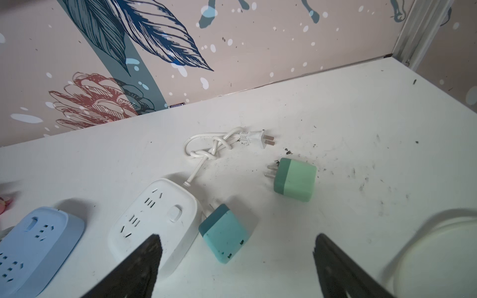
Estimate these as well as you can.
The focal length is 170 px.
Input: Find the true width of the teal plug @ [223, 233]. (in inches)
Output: 1.6 in
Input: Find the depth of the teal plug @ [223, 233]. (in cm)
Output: 18.5 cm
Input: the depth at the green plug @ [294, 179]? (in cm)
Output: 20.5 cm
